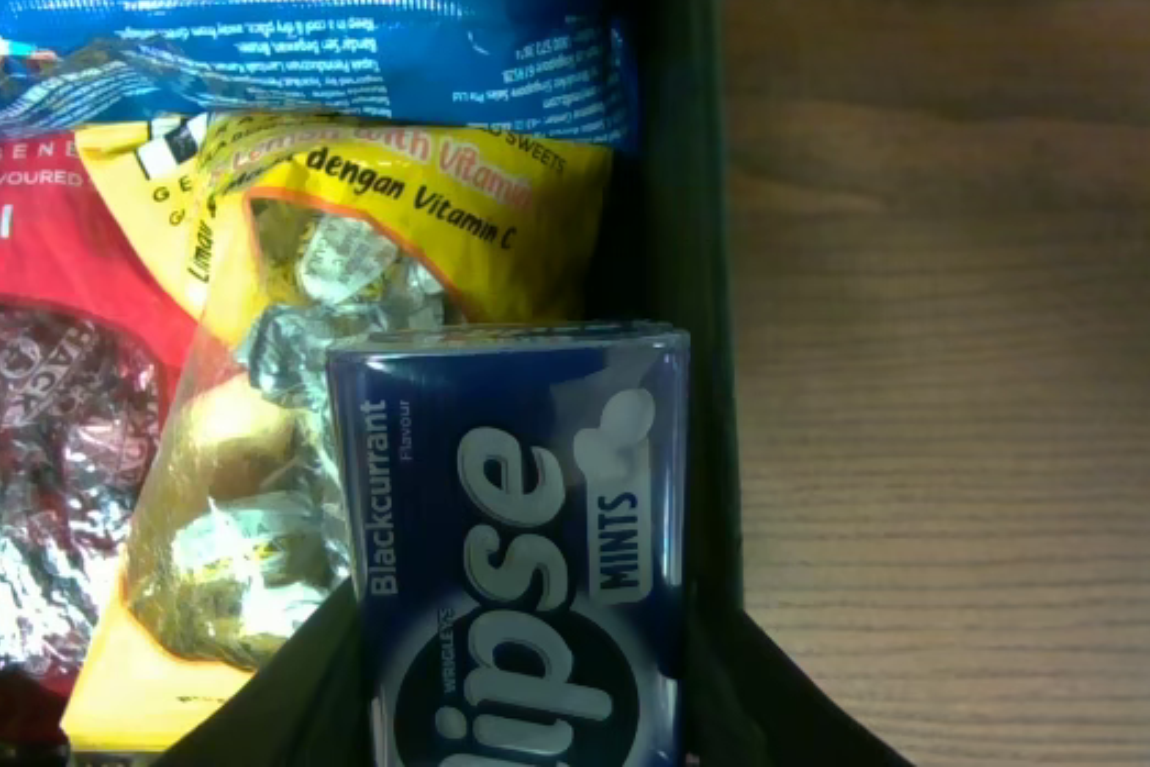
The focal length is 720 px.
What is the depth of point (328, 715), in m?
0.07
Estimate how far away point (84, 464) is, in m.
0.12
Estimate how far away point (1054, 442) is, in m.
0.16
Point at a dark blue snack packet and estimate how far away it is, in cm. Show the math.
Pixel: (515, 427)
Opposite edges: (355, 546), (680, 546)
Size in pixels = 680 - 355 = 325 px
True size ≈ 3.5 cm
Distance = focal length * true size / size in pixels = 720 * 3.5 / 325 = 7.8 cm
